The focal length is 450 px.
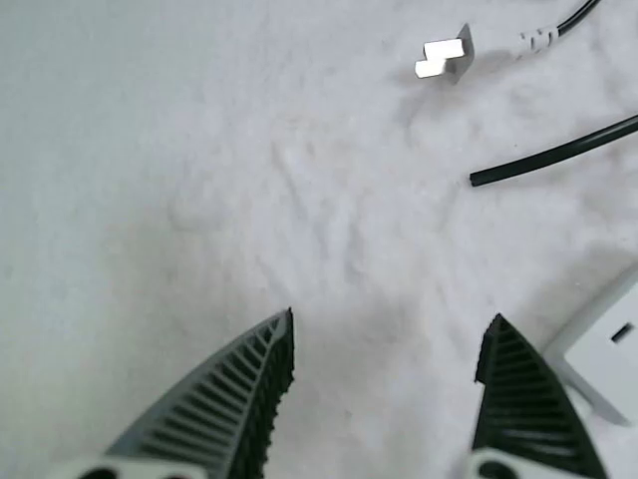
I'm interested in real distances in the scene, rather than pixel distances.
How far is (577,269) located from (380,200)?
65 mm

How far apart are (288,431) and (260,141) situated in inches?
4.17

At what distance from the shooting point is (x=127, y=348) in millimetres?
173

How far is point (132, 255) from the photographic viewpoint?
0.594 ft

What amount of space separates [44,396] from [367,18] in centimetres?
19.4

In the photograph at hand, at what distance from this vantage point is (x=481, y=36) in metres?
0.15

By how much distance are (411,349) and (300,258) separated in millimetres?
49

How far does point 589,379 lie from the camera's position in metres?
0.13

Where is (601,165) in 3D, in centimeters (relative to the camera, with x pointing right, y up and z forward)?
(9.3, 2.2, 14.5)

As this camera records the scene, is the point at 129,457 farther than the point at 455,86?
No

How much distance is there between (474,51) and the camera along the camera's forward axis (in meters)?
0.14

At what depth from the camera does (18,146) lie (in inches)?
8.23

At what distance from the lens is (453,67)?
16.1 centimetres

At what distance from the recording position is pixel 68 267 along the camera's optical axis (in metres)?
0.19

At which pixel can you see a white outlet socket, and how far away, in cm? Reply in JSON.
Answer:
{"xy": [598, 353], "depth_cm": 13.0}

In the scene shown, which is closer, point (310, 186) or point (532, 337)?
point (532, 337)

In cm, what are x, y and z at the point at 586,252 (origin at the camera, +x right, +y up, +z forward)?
(8.6, -0.6, 14.1)

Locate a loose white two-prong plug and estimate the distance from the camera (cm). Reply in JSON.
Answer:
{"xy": [444, 59], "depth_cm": 15.9}

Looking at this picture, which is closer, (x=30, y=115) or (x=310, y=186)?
(x=310, y=186)
